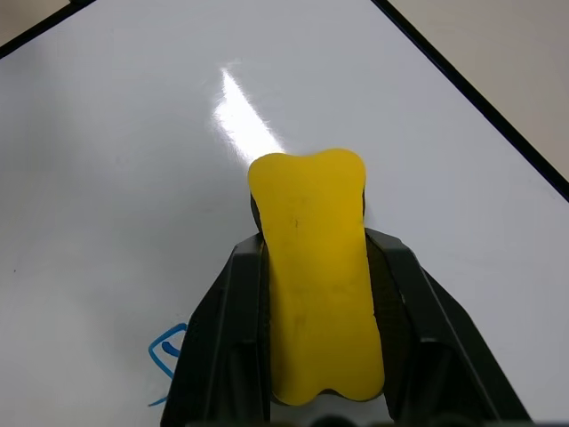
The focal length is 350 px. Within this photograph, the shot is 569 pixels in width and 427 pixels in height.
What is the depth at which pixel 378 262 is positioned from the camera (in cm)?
7.9

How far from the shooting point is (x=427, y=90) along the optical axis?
0.12 m

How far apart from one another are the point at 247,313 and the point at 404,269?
0.03 meters

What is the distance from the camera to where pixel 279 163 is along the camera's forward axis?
0.322 ft

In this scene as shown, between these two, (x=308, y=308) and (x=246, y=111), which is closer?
(x=308, y=308)

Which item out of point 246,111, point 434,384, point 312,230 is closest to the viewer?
point 434,384

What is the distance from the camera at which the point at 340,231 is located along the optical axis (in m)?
0.09

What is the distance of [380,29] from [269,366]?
12.5cm

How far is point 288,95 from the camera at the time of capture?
0.426 ft

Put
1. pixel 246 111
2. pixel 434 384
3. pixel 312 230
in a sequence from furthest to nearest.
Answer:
pixel 246 111
pixel 312 230
pixel 434 384

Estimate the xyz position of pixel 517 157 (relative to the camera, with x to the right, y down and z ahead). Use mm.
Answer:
(79, -18, 115)

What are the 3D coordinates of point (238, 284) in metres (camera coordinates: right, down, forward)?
(-0.008, 0.015, 0.072)

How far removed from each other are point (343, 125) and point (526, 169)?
2.43 inches

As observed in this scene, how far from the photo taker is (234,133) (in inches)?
5.02

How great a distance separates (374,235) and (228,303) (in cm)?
4.2

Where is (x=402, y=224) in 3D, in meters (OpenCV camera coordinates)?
(0.039, 0.004, 0.112)

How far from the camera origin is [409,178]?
0.12 meters

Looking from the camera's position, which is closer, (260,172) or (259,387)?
(259,387)

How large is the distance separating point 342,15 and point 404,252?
4.08 inches

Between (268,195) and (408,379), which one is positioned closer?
(408,379)

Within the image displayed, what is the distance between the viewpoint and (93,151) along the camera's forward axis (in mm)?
131

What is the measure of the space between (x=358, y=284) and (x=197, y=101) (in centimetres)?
9.2

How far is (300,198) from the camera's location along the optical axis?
0.303ft
